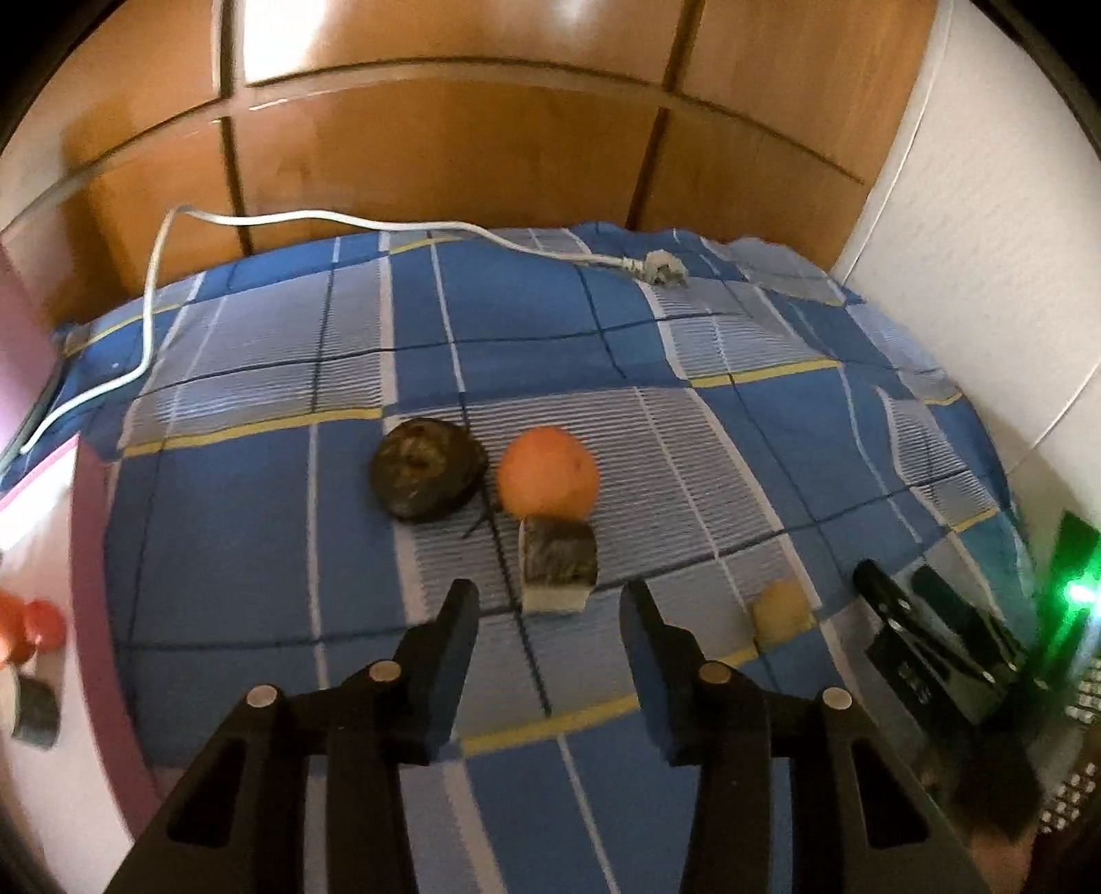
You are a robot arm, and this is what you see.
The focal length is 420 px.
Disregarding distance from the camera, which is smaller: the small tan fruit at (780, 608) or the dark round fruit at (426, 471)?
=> small tan fruit
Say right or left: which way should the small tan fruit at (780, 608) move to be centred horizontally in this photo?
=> left
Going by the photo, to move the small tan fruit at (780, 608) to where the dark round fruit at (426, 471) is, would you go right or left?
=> left
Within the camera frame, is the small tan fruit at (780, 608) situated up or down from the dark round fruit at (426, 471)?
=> down
